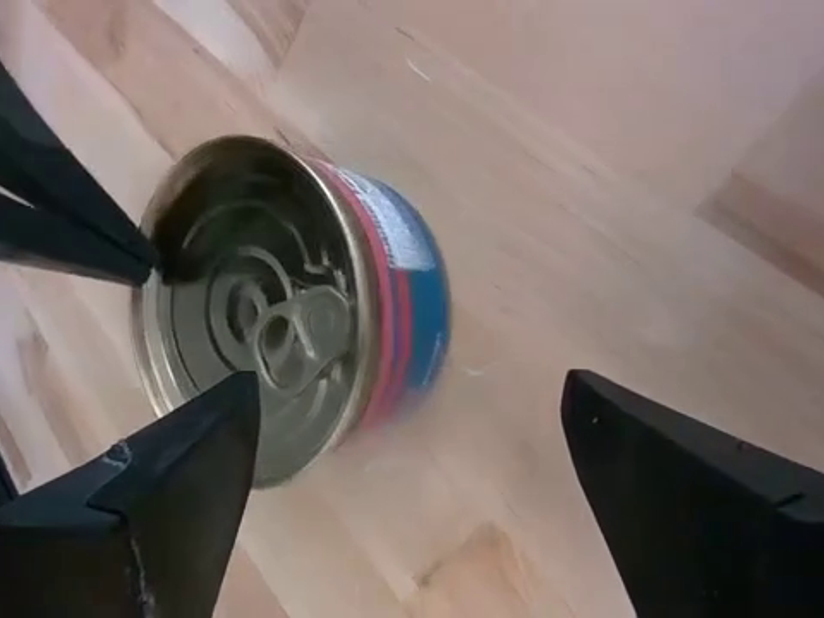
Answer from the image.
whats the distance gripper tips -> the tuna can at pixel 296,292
41 mm in a straight line.
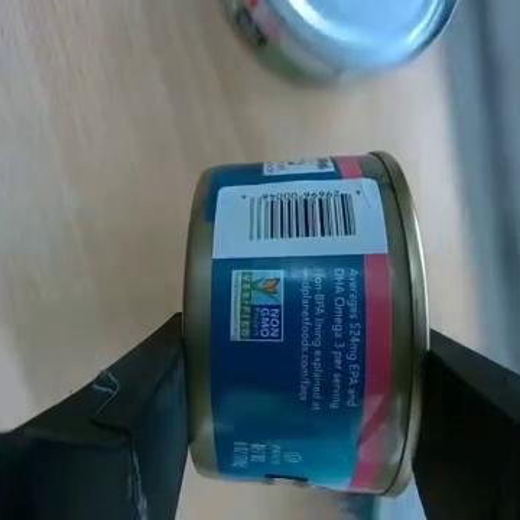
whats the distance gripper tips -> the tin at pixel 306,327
26 mm in a straight line.
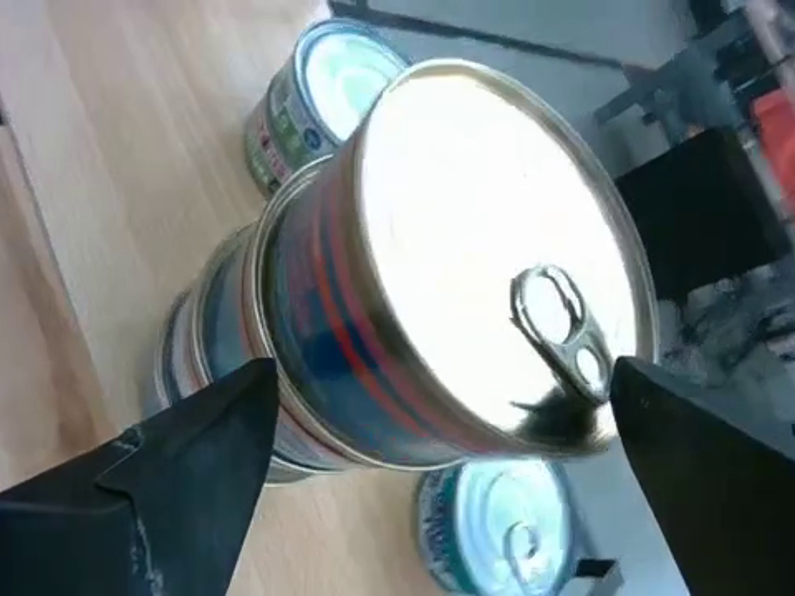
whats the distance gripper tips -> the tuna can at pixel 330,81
182 mm in a straight line.
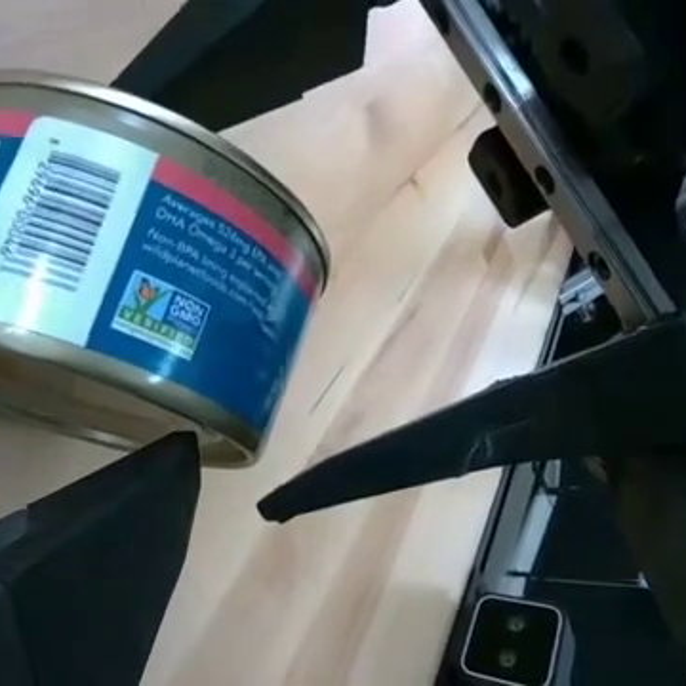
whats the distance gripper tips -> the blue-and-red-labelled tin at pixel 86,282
60 mm in a straight line.
